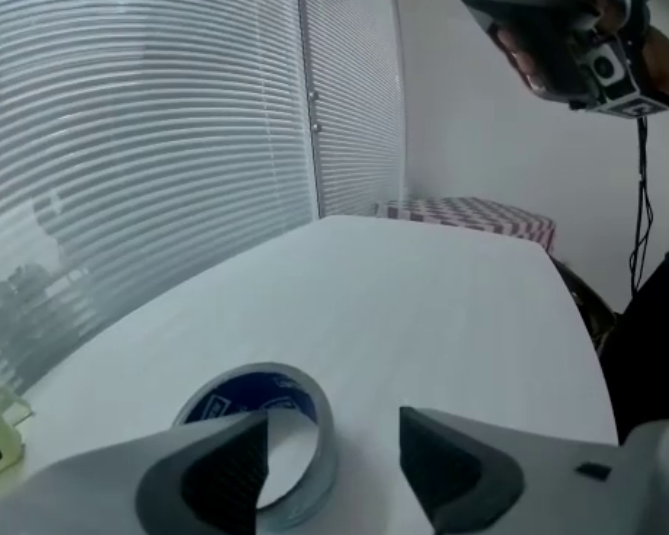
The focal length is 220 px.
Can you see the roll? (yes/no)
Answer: Yes.
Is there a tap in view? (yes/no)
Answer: No.
